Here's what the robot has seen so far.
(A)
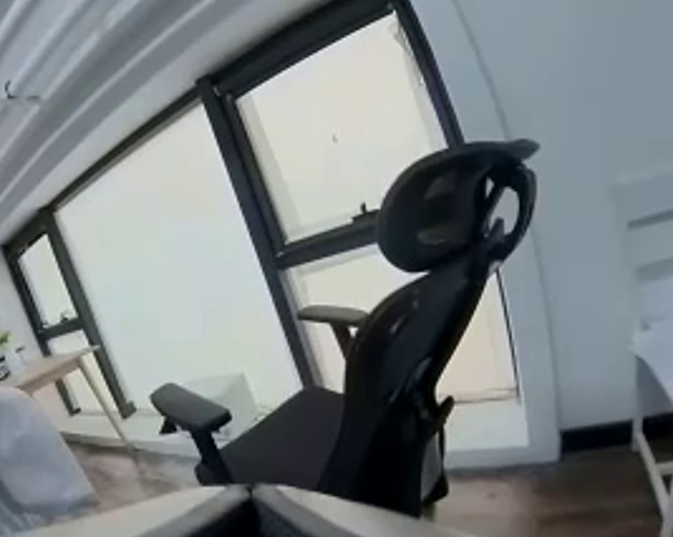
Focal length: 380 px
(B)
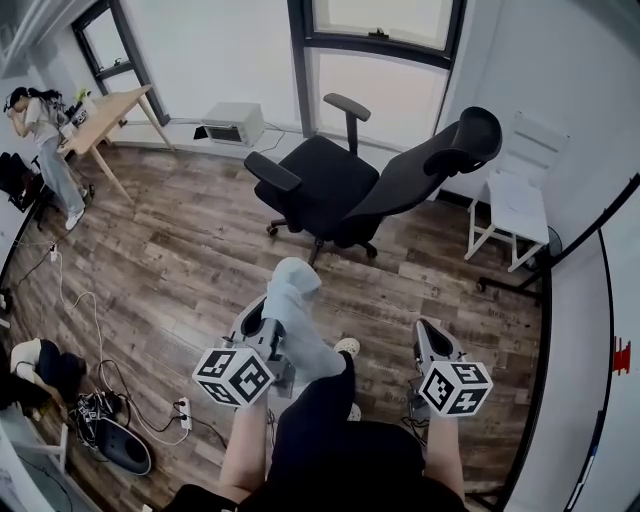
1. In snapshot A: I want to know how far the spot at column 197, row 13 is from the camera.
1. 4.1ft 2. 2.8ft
1
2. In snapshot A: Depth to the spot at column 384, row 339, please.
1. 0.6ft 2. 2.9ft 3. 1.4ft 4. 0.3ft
3
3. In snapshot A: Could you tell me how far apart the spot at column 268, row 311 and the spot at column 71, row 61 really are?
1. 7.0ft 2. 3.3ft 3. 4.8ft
3
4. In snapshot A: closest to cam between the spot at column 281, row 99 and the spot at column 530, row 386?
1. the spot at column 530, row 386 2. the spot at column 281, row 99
1
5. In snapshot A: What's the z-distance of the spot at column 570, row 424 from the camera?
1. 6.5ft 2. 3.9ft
2
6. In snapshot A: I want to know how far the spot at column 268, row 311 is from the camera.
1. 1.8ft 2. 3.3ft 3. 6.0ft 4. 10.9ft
3
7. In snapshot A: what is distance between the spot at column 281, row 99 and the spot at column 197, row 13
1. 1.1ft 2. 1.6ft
2
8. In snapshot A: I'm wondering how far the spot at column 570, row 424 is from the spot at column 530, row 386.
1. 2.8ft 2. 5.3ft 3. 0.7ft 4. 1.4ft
3
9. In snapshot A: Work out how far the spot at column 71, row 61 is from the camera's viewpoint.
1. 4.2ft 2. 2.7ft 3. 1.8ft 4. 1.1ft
1
